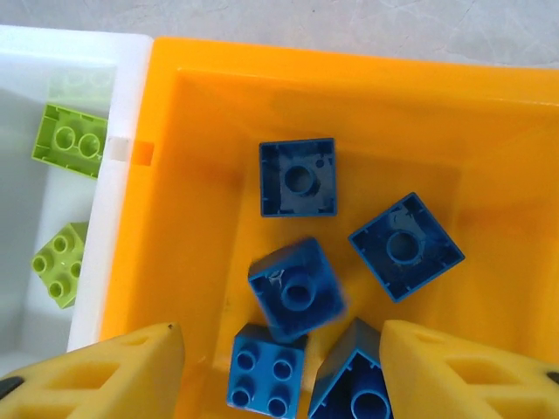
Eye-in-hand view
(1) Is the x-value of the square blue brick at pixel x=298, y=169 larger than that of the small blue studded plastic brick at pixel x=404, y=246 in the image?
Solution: No
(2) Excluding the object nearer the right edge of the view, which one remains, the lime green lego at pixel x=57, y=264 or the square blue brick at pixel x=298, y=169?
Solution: The lime green lego
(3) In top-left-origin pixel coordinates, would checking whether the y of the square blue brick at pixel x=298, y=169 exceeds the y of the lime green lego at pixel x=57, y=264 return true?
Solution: No
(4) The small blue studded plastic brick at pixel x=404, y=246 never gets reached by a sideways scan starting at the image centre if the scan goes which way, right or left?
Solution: Left
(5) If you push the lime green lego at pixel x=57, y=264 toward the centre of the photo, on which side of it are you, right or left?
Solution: Left
